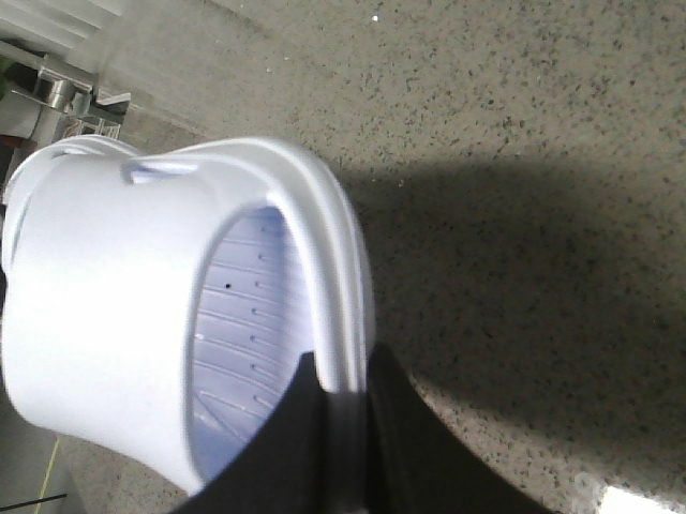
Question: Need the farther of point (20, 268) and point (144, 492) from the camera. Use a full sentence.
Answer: Of point (20, 268) and point (144, 492), the one farther from the camera is point (144, 492).

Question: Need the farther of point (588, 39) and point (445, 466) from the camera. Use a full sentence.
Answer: Of point (588, 39) and point (445, 466), the one farther from the camera is point (588, 39).

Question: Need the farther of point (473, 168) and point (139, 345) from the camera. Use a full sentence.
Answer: Of point (473, 168) and point (139, 345), the one farther from the camera is point (473, 168).

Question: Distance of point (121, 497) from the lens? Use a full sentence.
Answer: From the viewpoint of this photo, point (121, 497) is 45.9 cm away.

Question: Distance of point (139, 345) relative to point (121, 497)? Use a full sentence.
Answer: The straight-line distance between point (121, 497) and point (139, 345) is 42.1 cm.

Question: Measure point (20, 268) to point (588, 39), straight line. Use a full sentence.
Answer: The estimated distance from point (588, 39) to point (20, 268) is 22.8 cm.

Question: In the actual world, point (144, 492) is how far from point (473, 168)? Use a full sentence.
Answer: Point (144, 492) and point (473, 168) are 37.1 cm apart.

